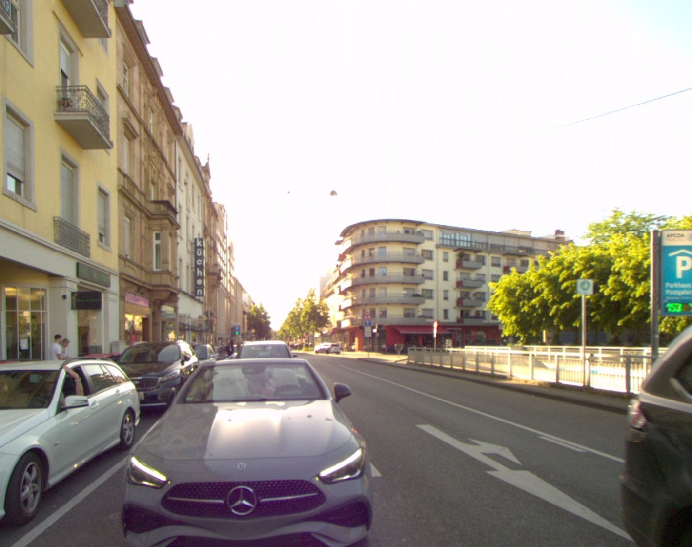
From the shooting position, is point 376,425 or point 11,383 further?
point 376,425

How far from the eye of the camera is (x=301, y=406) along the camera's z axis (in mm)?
5223

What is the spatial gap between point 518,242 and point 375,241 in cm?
2735

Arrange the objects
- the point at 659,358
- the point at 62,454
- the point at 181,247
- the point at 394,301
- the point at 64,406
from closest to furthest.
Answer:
the point at 659,358 < the point at 62,454 < the point at 64,406 < the point at 181,247 < the point at 394,301

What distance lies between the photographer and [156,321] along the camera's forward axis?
2407 centimetres

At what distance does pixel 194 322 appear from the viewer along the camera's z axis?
3556cm

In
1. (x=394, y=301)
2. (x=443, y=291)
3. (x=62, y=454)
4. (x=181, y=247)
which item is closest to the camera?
(x=62, y=454)

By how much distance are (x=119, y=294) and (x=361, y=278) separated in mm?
46741

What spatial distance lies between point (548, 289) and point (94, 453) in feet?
103

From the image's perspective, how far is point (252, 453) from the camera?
2964 mm

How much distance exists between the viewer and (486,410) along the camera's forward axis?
10.8 m

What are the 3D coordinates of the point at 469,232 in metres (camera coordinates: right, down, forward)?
(17.77, -5.66, 72.16)

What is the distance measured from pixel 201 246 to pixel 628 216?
135 ft

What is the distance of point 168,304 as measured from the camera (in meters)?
24.7

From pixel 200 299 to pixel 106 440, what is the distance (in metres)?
34.0

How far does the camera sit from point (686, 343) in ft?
9.09

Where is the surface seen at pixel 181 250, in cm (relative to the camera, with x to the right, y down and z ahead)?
(-1188, -169, 3108)

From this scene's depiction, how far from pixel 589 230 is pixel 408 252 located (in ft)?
72.6

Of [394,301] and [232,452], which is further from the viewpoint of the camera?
[394,301]

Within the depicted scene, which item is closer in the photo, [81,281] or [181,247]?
[81,281]

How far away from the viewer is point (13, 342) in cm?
1379

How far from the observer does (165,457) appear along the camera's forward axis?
2858 millimetres

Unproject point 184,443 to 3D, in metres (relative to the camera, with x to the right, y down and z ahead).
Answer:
(-1.27, 1.31, 3.19)
